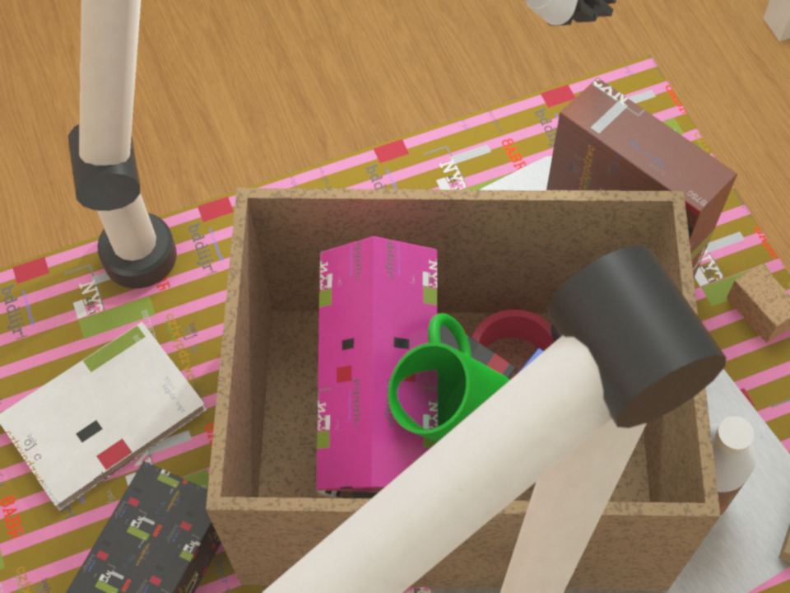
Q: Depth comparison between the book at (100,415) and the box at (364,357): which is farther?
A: That would be the book.
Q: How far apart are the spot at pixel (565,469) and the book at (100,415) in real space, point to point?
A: Just about 706 millimetres.
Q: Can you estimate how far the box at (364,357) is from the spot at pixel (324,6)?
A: Roughly 1450 millimetres.
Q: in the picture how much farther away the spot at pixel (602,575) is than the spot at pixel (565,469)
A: 478 millimetres more distance.
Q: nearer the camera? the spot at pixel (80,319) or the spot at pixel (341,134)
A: The closer one is the spot at pixel (80,319).
